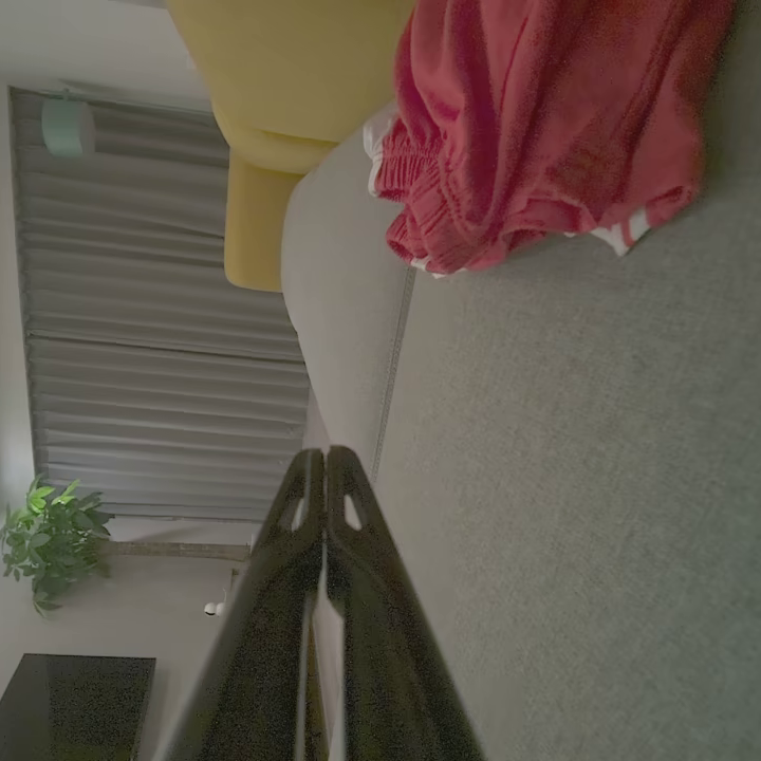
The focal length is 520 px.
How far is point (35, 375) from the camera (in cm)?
371.4
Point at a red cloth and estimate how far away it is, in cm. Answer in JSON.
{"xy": [542, 141], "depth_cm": 15.4}
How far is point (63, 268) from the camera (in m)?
3.48
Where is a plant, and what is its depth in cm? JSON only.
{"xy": [53, 530], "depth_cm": 335.8}
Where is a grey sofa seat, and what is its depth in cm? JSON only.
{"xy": [687, 474], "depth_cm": 14.1}
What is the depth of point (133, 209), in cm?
338.3
